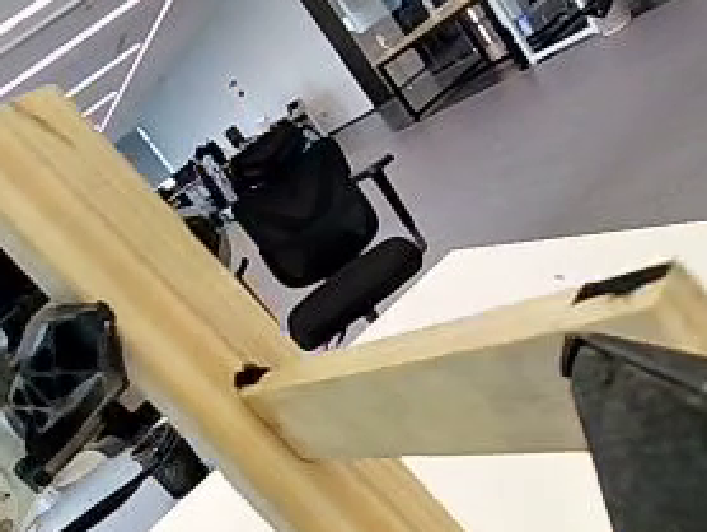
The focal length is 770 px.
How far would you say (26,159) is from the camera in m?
0.264

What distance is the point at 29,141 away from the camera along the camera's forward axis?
0.880 feet

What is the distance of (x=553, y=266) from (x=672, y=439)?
66.9cm

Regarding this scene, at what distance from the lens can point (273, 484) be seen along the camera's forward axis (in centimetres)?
26.0

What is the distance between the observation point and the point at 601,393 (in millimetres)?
94

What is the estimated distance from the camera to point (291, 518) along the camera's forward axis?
0.854 feet

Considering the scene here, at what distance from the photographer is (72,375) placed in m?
0.259

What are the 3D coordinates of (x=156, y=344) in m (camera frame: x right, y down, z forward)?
(-0.068, 0.027, 0.260)

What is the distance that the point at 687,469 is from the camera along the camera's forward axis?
0.076 m

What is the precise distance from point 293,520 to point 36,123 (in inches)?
6.59

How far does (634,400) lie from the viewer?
86 millimetres

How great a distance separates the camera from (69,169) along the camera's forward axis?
0.889 ft

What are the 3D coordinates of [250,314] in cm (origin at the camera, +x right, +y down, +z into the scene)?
(-3.8, 1.8, 28.1)

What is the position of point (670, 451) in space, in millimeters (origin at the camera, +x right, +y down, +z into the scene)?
(32, 19, 79)
